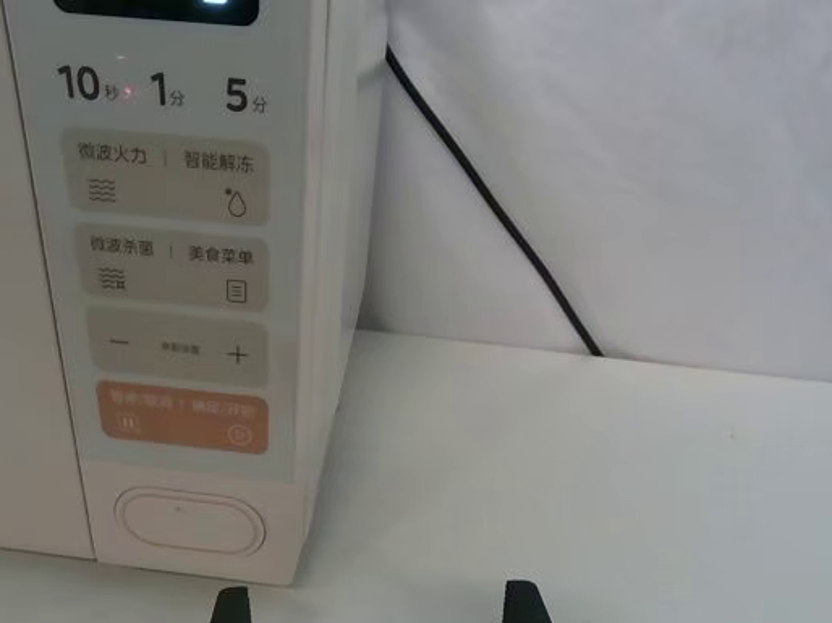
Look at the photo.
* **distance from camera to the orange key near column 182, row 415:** 21 centimeters
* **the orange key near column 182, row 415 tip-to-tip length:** 6 centimeters
